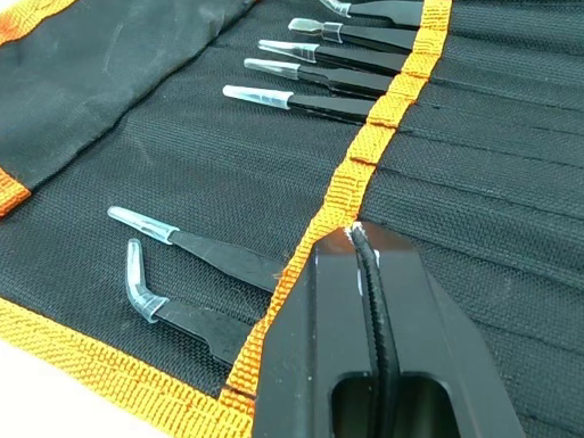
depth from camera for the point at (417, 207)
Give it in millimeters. 110 mm
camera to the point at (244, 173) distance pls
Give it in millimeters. 130 mm
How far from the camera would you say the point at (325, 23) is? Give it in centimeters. 17.0 cm
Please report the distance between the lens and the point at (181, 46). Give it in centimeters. 17.8 cm
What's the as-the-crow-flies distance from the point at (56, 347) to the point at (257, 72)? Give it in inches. 4.4 in
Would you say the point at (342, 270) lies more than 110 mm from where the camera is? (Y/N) N
